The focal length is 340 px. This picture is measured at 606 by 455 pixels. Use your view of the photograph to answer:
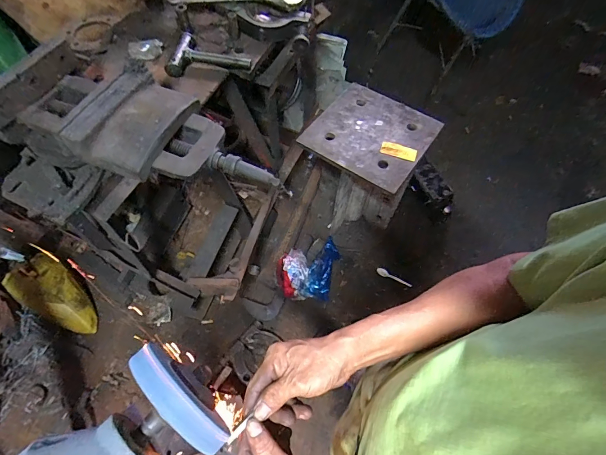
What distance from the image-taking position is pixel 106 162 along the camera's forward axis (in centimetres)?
71.0

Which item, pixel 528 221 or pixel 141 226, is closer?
pixel 141 226

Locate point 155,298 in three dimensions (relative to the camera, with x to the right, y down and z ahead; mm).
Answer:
(-560, 268, 1304)

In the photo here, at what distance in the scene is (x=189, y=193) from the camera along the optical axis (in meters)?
1.533

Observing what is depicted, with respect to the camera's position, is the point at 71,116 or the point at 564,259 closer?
the point at 564,259

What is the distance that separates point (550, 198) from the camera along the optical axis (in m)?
1.815

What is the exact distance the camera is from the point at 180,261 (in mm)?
1420

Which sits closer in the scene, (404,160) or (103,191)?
(103,191)

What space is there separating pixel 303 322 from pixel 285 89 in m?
1.124

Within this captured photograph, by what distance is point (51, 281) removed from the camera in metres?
1.237

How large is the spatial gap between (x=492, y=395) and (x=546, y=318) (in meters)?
0.083

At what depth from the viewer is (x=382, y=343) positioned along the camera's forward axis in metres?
0.384

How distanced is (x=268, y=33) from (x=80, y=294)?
1.129 metres

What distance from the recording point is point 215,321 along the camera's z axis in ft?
4.313

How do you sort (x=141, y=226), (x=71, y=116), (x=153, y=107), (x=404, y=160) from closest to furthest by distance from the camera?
1. (x=71, y=116)
2. (x=153, y=107)
3. (x=404, y=160)
4. (x=141, y=226)

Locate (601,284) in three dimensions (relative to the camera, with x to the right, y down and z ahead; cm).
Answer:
(21.9, 4.2, 25.2)

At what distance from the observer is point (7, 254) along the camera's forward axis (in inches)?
55.17

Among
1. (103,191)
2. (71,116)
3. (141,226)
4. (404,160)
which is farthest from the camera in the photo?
(141,226)

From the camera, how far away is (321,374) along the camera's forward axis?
36.1cm

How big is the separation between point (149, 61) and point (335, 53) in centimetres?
107.6

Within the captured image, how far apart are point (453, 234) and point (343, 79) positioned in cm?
100.1

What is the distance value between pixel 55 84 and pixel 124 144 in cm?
30.2

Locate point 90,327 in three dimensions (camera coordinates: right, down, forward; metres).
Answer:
(-0.770, 0.362, 1.248)
